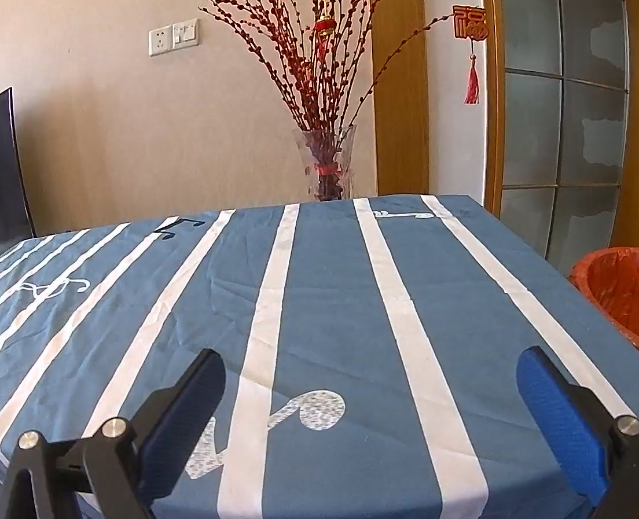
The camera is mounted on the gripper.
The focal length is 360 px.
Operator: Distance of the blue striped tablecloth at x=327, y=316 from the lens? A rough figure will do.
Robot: Looks like 34 cm.
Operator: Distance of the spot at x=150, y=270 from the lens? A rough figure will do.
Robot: Looks like 48 cm.
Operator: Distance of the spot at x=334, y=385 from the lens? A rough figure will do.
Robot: Looks like 26 cm.
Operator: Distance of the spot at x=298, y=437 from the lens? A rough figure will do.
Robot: Looks like 22 cm.
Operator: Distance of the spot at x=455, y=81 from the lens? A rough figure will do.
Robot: Looks like 92 cm.
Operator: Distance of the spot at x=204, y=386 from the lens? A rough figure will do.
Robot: Looks like 10 cm.
